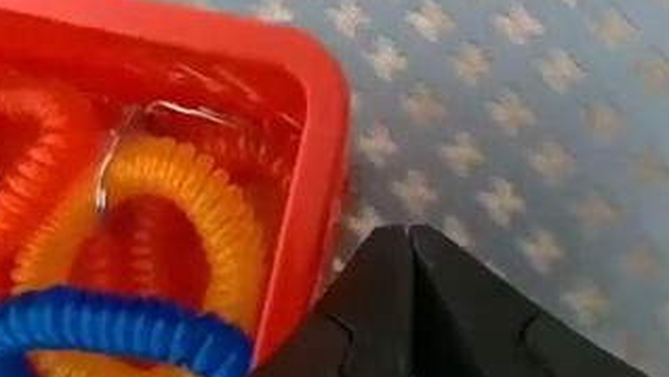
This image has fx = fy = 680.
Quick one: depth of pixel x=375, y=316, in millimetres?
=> Around 74 mm.
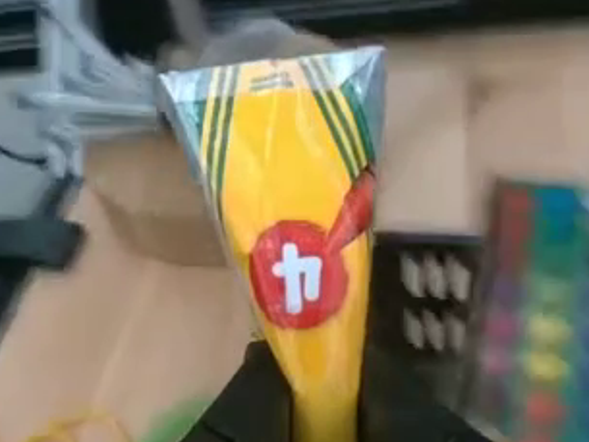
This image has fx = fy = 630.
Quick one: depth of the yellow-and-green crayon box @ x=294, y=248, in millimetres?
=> Around 89 mm.
